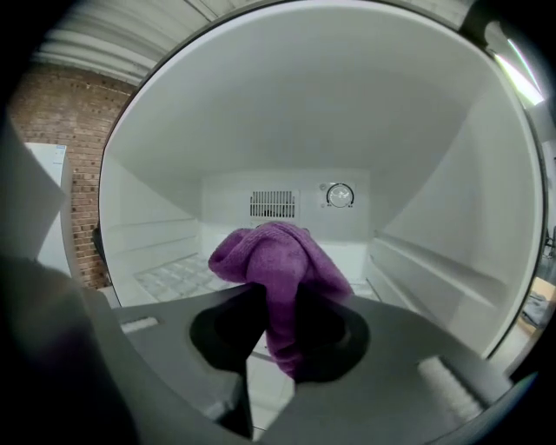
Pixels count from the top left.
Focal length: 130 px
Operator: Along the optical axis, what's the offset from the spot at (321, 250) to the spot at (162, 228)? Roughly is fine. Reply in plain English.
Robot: 0.10 m, approximately.
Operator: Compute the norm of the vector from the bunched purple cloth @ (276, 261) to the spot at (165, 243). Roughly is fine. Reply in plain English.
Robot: It comes to 0.24 m.
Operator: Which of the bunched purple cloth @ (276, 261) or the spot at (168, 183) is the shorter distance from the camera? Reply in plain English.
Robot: The bunched purple cloth @ (276, 261) is nearer.
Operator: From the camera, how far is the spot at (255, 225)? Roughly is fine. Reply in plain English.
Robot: The spot at (255, 225) sits about 0.24 m away.
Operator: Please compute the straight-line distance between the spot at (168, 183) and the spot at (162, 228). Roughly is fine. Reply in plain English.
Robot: Straight line: 0.08 m.
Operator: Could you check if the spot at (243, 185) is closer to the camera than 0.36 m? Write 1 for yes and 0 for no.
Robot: 1
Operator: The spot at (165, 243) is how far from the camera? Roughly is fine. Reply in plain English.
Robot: Close to 0.20 m.
